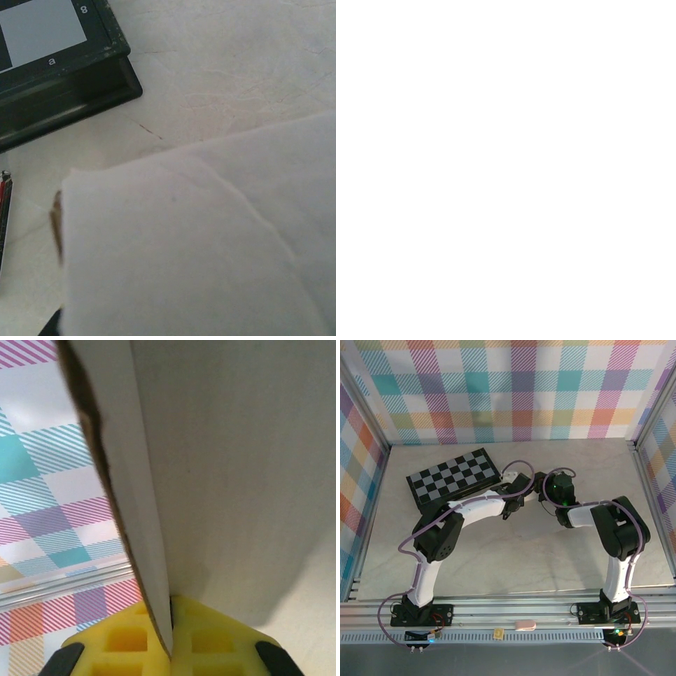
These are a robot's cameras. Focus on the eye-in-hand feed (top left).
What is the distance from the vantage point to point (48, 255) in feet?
0.502

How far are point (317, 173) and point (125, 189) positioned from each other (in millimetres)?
112

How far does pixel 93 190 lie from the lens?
160 mm

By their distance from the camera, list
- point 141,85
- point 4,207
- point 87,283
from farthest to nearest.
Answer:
point 141,85
point 4,207
point 87,283

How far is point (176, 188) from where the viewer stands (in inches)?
6.22

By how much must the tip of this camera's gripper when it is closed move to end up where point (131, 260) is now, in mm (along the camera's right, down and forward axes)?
(-22, 12, 49)

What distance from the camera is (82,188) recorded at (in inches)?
6.34

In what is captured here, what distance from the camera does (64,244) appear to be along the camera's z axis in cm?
14.8

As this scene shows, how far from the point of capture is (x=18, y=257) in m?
0.154

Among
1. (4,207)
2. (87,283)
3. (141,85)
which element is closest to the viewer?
(87,283)

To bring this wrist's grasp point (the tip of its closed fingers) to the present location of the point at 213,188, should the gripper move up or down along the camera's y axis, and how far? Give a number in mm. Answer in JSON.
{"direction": "up", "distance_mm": 24}

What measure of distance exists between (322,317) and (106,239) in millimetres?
112

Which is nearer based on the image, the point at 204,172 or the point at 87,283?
the point at 87,283

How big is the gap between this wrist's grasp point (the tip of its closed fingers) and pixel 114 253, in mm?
60

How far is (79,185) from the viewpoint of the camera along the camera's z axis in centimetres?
16.2

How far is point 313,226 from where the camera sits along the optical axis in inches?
5.62

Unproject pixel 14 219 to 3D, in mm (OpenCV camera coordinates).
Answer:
(-89, 30, 161)

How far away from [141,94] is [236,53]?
7.0 centimetres

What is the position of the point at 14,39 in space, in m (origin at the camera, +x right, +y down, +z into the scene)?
(-0.082, -0.069, 0.148)

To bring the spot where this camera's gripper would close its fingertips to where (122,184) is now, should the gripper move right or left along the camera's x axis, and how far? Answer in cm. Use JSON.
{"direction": "left", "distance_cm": 2.9}

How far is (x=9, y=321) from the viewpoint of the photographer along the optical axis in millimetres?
144

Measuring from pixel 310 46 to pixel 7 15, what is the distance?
187mm

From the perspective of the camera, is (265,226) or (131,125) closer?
(265,226)

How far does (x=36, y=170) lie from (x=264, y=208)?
5.36 inches

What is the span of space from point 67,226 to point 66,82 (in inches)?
3.03

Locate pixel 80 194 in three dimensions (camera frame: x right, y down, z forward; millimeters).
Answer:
(-50, 16, 160)
